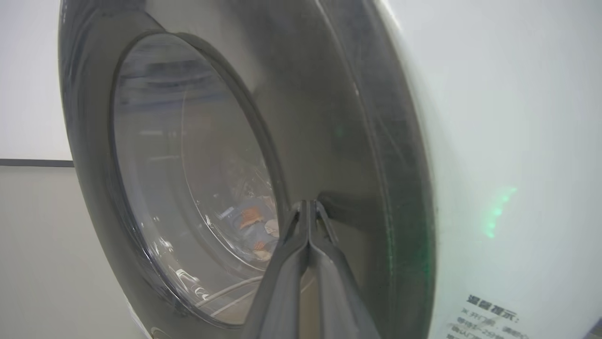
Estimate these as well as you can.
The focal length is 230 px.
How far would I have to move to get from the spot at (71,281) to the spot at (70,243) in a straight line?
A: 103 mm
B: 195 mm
B
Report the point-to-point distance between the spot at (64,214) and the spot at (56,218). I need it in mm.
27 mm
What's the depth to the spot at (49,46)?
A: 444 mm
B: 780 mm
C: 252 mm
B
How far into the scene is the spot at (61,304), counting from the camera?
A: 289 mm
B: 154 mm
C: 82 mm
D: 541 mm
D
